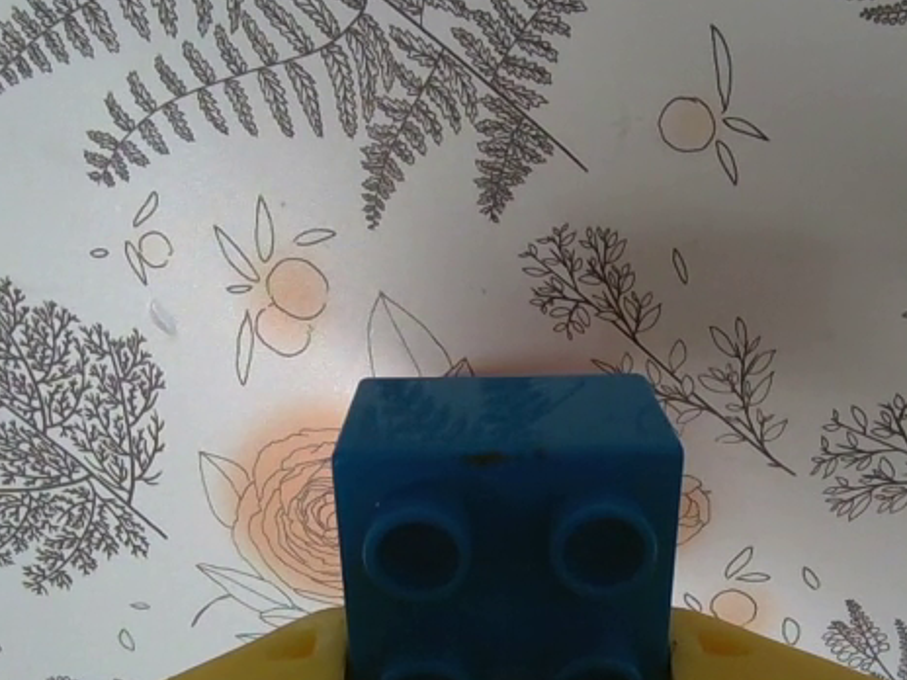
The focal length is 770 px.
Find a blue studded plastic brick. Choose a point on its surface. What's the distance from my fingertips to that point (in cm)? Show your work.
Where the fingertips would meet: pixel (506, 651), depth ~ 9.3 cm
Blue studded plastic brick: pixel (511, 503), depth ~ 7.3 cm
Forward = object depth - fingertip depth = 7.3 - 9.3 = -2.0 cm
Right of the fingertips ~ 0.0 cm
Down from the fingertips ~ -2.2 cm
Total distance = sqrt(forward**2 + right**2 + down**2) = sqrt((-2.0)**2 + 0.0**2 + (-2.2)**2) = 3.0 cm
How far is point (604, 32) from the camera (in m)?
0.110
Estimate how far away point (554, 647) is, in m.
0.076
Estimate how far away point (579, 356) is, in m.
0.127
